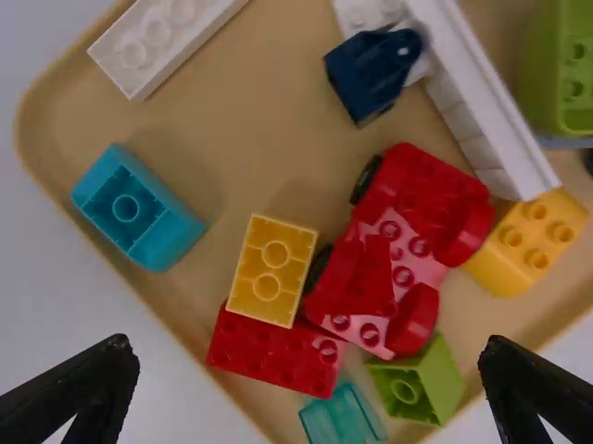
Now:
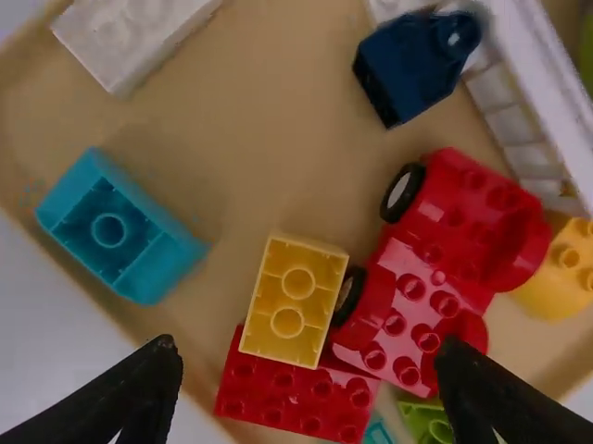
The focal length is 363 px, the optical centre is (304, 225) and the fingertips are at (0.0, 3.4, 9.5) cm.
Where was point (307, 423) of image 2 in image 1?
[282, 375]
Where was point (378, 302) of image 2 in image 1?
[343, 272]
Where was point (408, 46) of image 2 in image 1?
[363, 58]
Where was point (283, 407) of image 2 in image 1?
[263, 360]
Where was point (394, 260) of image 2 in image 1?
[357, 237]
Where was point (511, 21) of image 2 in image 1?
[446, 36]
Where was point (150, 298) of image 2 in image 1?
[157, 264]
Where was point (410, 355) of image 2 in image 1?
[373, 322]
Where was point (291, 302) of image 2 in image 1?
[269, 270]
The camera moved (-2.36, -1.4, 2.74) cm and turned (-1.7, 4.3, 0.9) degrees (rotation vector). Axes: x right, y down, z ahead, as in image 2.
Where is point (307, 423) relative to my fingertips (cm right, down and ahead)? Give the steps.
In image 1: (282, 375)
Lens distortion: small
With the camera's turn undone = (282, 375) rotated by (1.7, -4.3, -0.9) degrees = (257, 364)
Parallax in y = 364 - 423 = -59 px
Pixels from centre = 364 - 225 = 139 px
Depth = (focal length × move down - pixels from centre × move ahead) / parallax = (363 × (-1.4) - 139 × 2.74) / (-59) = (-508.2 - 380.86) / (-59) = -889.06 / (-59) = 15.1 cm
Right of the camera = (x - centre x) × depth / focal length = (307 - 304) × 15.1 / 363 = 0.1 cm
Down from the camera = (y - centre y) × depth / focal length = (423 - 225) × 15.1 / 363 = 8.2 cm
From the fingertips = (right, down, depth) - fingertips = (0.1, 8.2, 15.1) - (0.0, 3.4, 9.5) = (0.1, 4.8, 5.6) cm
Between the fingers? no
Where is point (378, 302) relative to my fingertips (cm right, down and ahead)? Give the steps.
In image 1: (343, 272)
Lens distortion: small
With the camera's turn undone = (343, 272) rotated by (1.7, -4.3, -0.9) degrees = (316, 260)
Parallax in x = 316 - 378 = -62 px
Pixels from centre = 316 - 304 = 12 px
Depth = (focal length × move right - pixels from centre × move ahead) / parallax = (363 × (-2.36) - 12 × 2.74) / (-62) = (-856.68 - 32.88) / (-62) = -889.56 / (-62) = 14.3 cm
Right of the camera = (x - centre x) × depth / focal length = (378 - 304) × 14.3 / 363 = 2.9 cm
Down from the camera = (y - centre y) × depth / focal length = (302 - 225) × 14.3 / 363 = 3.0 cm
From the fingertips = (right, down, depth) - fingertips = (2.9, 3.0, 14.3) - (0.0, 3.4, 9.5) = (2.9, -0.4, 4.8) cm
Between the fingers? no
